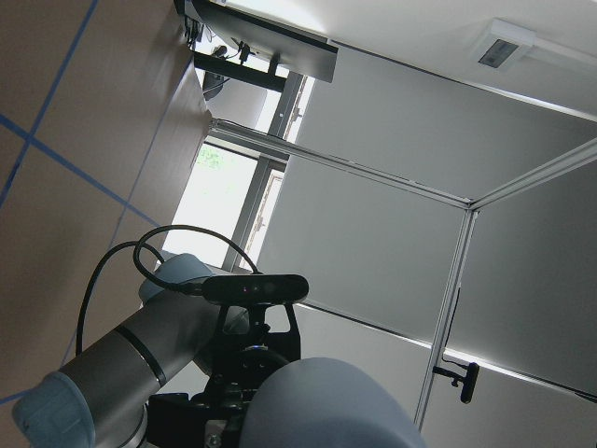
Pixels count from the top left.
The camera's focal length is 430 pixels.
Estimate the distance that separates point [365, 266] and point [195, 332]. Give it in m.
2.067

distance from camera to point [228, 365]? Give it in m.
0.352

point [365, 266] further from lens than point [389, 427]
yep

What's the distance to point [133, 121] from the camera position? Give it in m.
0.868

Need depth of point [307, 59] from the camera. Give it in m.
1.070

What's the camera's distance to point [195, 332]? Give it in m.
0.406

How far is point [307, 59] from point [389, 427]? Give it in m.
0.997

